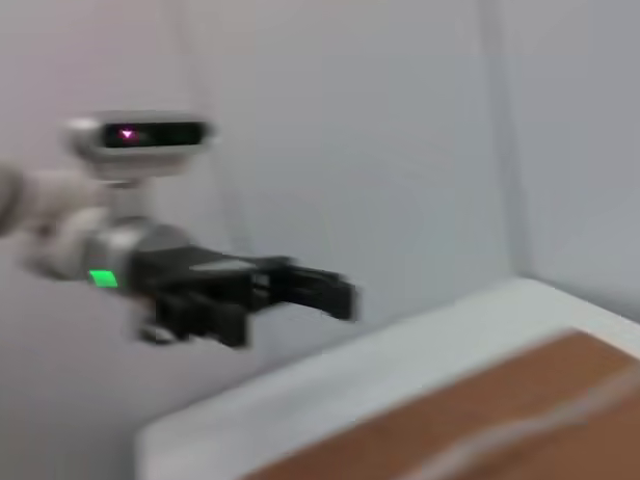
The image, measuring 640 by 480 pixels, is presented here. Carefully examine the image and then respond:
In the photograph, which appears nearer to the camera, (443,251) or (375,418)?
(375,418)

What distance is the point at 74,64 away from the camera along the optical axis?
744 millimetres

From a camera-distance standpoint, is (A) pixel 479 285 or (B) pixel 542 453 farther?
(A) pixel 479 285

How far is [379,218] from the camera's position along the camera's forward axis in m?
0.929

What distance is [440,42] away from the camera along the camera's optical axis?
89.7 centimetres

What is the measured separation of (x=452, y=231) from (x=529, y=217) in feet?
0.446

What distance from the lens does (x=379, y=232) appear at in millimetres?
934

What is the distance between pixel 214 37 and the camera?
79.2cm

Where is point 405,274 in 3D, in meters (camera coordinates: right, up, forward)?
(0.132, -0.054, 0.963)

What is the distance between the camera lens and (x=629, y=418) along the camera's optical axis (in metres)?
0.594

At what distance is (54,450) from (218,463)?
25.9 centimetres

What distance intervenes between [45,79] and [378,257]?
500mm

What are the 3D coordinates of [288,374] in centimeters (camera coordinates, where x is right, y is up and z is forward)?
(-4.4, -18.5, 86.8)

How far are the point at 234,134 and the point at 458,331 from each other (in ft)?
1.339

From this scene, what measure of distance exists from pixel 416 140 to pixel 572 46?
0.239 metres

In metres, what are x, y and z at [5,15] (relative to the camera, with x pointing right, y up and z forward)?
(-0.351, 0.252, 0.714)

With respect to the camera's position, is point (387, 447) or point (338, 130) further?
point (338, 130)

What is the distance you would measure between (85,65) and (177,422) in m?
0.455

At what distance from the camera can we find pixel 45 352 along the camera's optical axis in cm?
78.7

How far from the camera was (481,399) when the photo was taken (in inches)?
26.96

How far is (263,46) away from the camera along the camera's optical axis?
0.820 m
